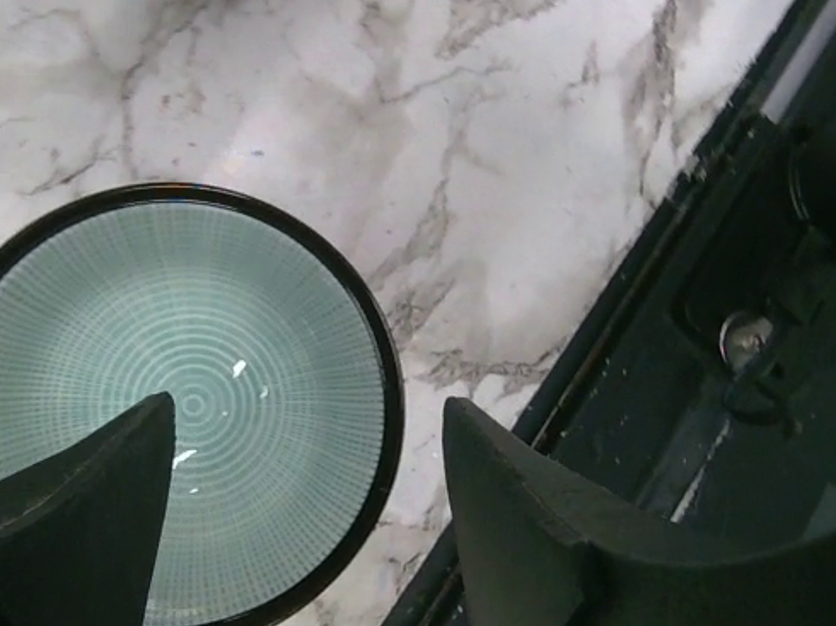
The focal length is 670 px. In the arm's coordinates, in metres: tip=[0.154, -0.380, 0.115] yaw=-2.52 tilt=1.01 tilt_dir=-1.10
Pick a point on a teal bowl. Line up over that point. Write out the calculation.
Teal bowl: at (222, 345)
Going straight down, the gripper lands at: (276, 410)
Offset right in the image ≈ -0.017 m
Offset up in the image ≈ 0.018 m
Image right, in the arm's axes = (cos(yaw), sin(yaw)) = (cos(-2.52), sin(-2.52)) = (-0.813, -0.582)
Image up, in the arm's axes = (-sin(yaw), cos(yaw)) = (0.582, -0.813)
Move = offset right * image right + offset up * image up = -0.017 * (-0.813, -0.582) + 0.018 * (0.582, -0.813) = (0.024, -0.005) m
New position = tip + move = (0.154, -0.380) + (0.024, -0.005) = (0.178, -0.385) m
Distance to move = sqrt(0.024^2 + (-0.005)^2) = 0.025 m
Lined up to begin with (within 0.02 m)? 0.025 >= 0.02, so no
